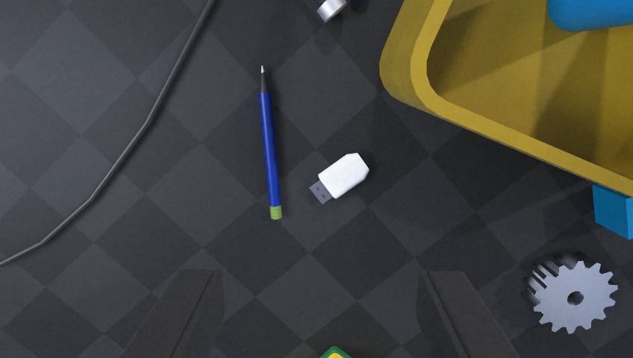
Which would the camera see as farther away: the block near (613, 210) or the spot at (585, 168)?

the block near (613, 210)

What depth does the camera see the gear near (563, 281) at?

about 24.4 cm

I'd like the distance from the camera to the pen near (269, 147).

about 22.6 cm

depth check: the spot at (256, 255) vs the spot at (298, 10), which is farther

the spot at (256, 255)

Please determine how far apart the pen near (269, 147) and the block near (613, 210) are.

about 21.4 cm

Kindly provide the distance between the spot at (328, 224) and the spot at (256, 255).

about 5.3 cm

